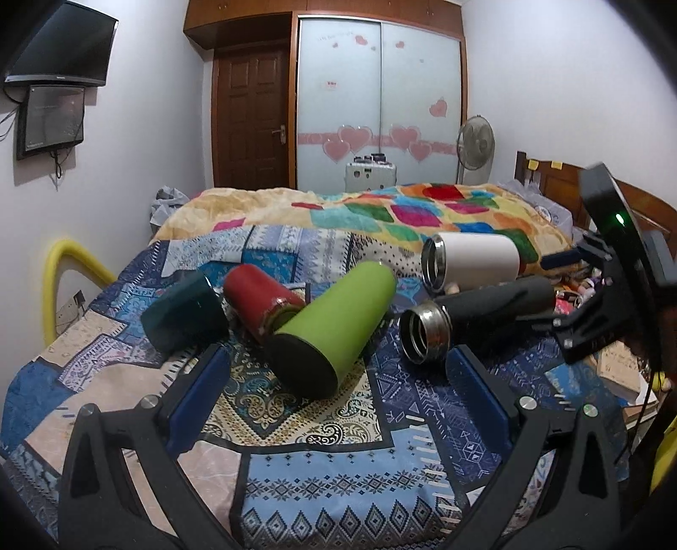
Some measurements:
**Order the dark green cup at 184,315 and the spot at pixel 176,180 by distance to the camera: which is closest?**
the dark green cup at 184,315

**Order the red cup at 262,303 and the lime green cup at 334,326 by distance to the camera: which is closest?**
the lime green cup

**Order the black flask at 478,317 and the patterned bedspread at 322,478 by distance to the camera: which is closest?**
the patterned bedspread

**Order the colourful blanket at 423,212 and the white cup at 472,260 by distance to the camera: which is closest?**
the white cup

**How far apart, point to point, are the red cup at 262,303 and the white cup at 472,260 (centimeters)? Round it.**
about 25 cm

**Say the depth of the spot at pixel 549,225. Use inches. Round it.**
about 32 in

